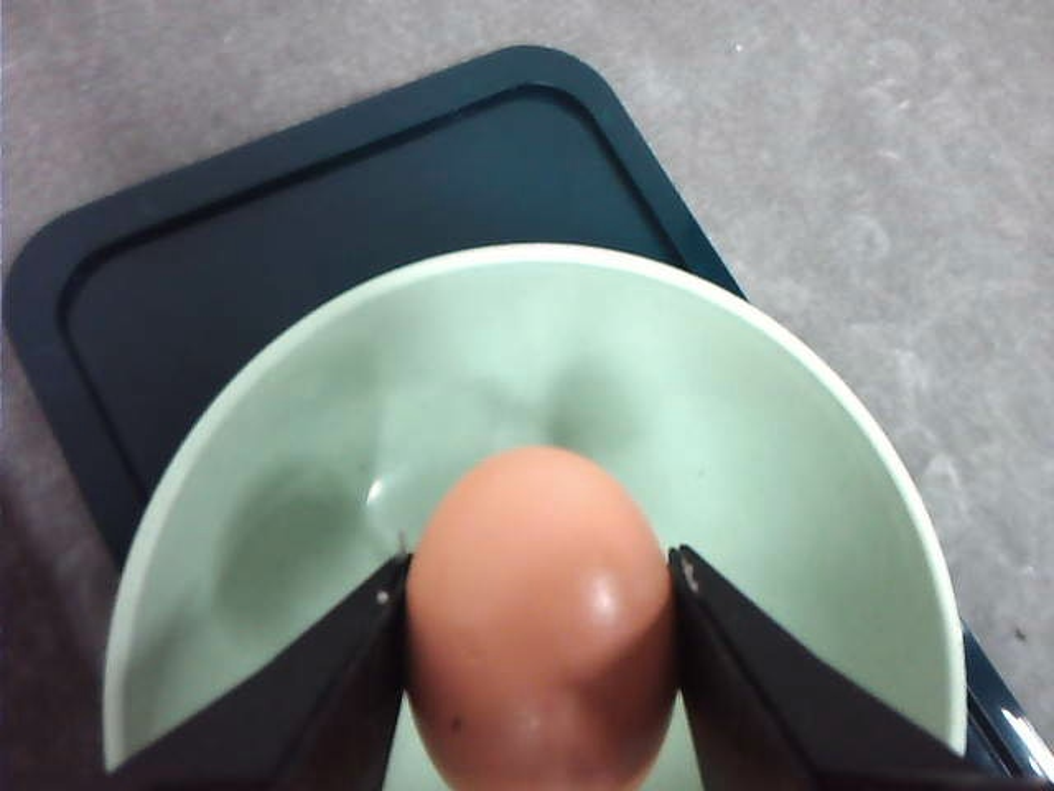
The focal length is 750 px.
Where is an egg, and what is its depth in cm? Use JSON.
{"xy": [544, 666], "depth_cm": 9.3}
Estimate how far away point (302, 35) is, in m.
0.213
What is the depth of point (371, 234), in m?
0.196
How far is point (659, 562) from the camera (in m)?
0.109
